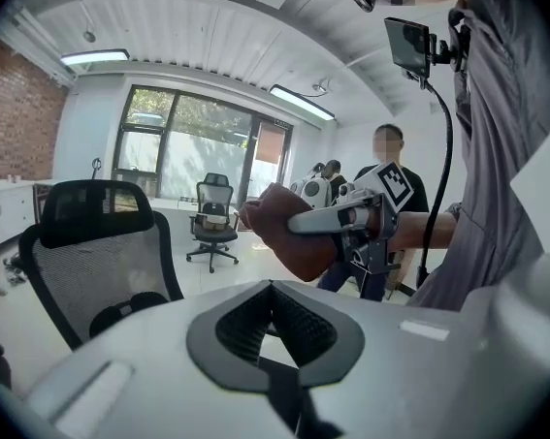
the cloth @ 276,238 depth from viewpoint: 7.0 in
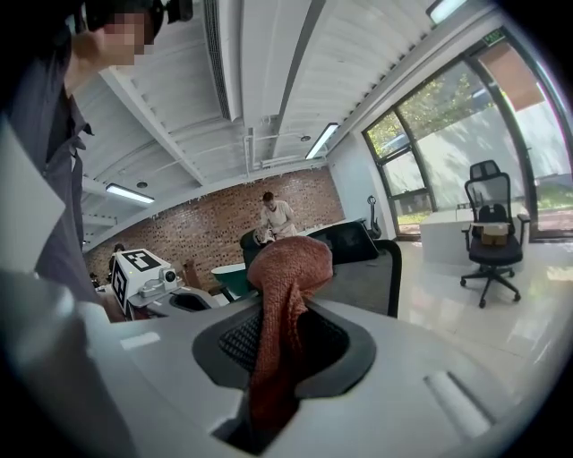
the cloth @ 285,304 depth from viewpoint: 3.5 in
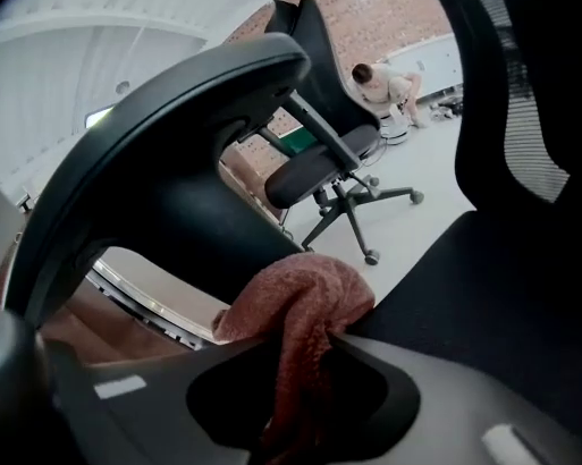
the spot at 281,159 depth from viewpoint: 116.1 in
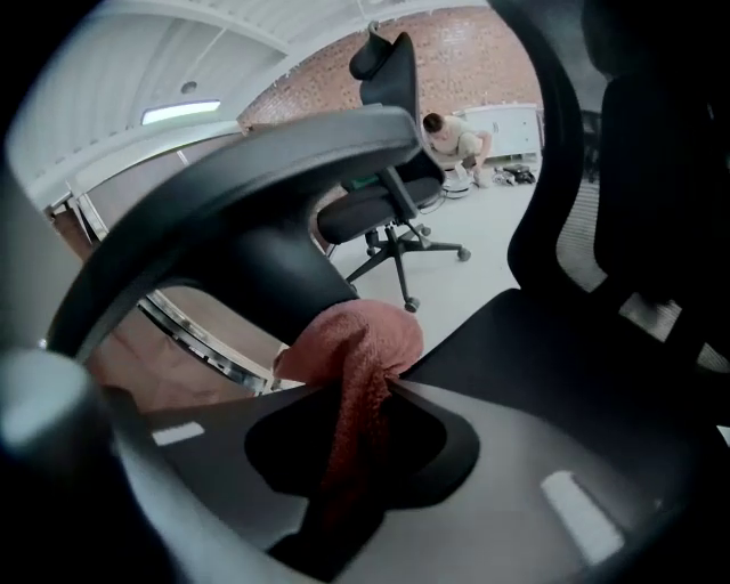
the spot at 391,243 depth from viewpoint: 34.1 in
